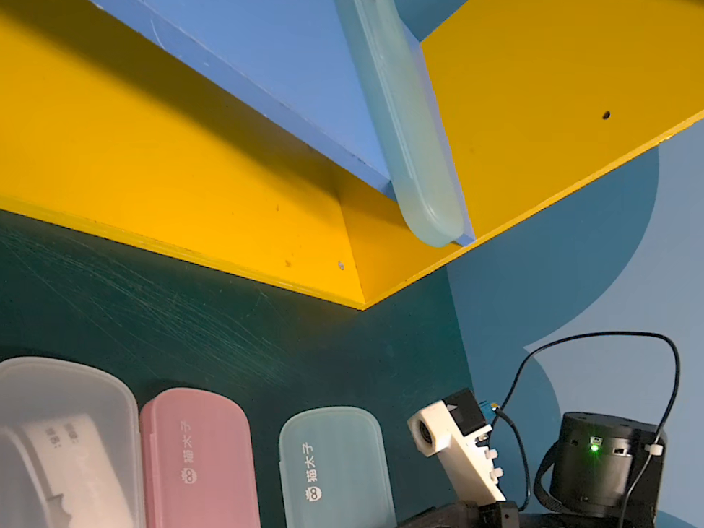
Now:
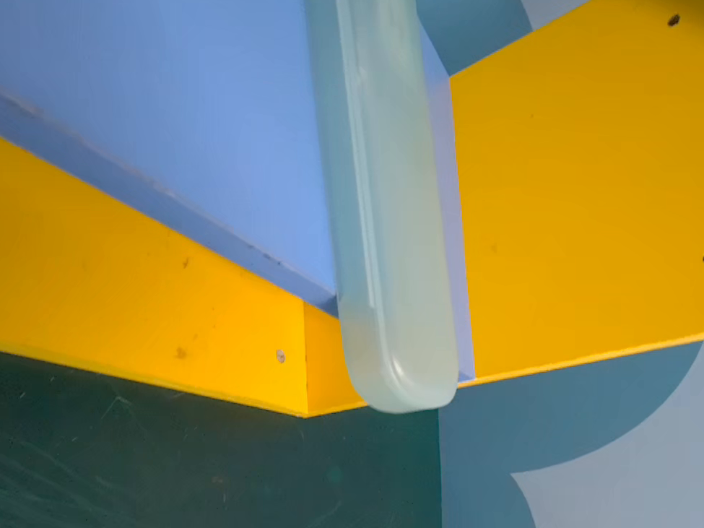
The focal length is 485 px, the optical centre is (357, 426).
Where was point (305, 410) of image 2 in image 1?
[363, 302]
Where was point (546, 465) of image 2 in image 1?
[546, 333]
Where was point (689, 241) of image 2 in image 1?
[587, 108]
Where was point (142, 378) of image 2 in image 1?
[271, 280]
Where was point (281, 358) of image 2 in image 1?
[341, 267]
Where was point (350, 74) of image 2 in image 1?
[376, 59]
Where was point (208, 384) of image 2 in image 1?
[305, 283]
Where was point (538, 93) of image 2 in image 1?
[480, 39]
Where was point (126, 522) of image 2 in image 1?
[282, 365]
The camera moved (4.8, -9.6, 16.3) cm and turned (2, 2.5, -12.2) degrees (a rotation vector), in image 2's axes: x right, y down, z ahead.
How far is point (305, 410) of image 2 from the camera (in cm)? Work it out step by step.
In image 1: (363, 302)
Lens distortion: small, but non-square pixels can throw off triangulation
Estimated depth: about 37.5 cm
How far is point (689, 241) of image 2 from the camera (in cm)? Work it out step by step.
In image 1: (587, 108)
Lens distortion: small, but non-square pixels can throw off triangulation
Estimated depth: about 25.0 cm
